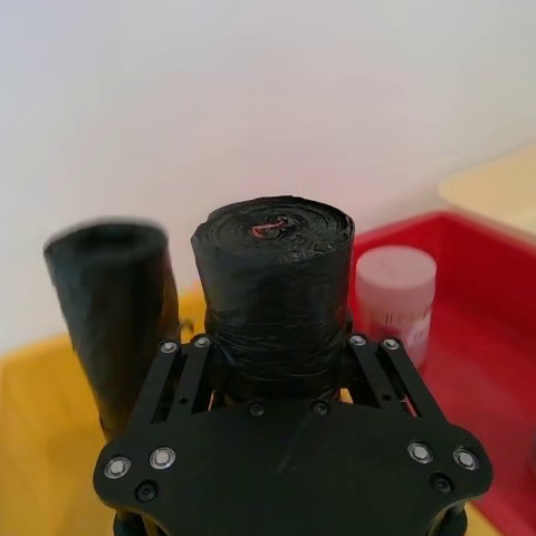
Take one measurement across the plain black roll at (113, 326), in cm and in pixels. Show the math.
True size: about 4.4 cm
Opposite edges: (70, 340), (178, 305)
Apparent size = sqrt((178 - 70)^2 + (340 - 305)^2) = 114 px
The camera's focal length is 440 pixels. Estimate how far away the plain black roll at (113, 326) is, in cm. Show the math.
Depth = focal length * true size / apparent size = 440 * 4.4 / 114 = 17.0 cm
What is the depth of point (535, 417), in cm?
26.7
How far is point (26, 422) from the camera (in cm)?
26.1
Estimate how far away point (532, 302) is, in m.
0.301
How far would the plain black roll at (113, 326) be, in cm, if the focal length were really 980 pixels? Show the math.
Depth = focal length * true size / apparent size = 980 * 4.4 / 114 = 37.8 cm
